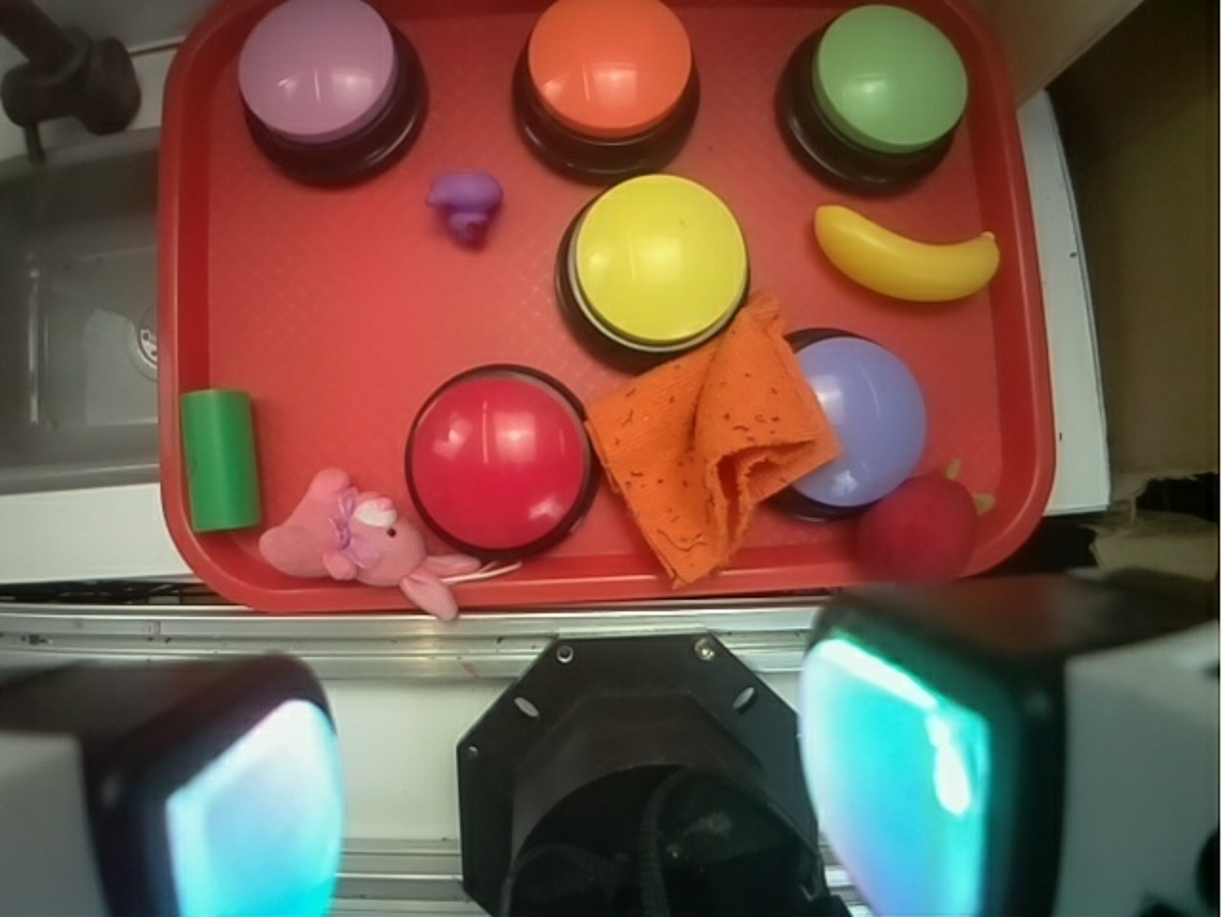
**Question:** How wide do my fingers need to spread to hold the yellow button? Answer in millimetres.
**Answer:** 81 mm.

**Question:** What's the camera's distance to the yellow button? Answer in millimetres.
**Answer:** 261 mm.

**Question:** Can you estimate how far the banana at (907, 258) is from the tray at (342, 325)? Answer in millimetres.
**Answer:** 261 mm.

